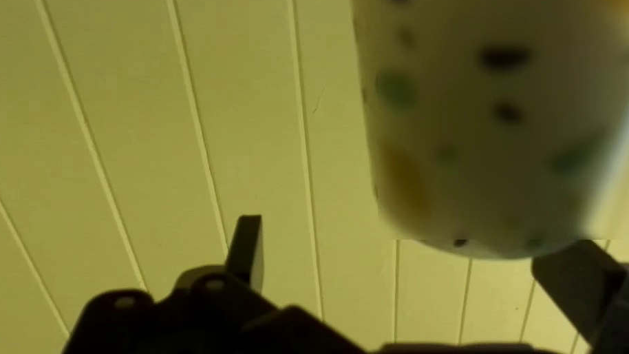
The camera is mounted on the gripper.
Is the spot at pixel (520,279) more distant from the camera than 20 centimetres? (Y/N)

Y

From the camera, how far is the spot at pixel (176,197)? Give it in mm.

422 millimetres

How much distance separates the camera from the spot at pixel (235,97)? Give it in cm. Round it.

38 centimetres

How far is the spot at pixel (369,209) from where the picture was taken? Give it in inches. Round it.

18 inches

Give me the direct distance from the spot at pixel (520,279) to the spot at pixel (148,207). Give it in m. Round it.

0.38 metres

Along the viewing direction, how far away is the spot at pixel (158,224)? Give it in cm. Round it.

43 centimetres

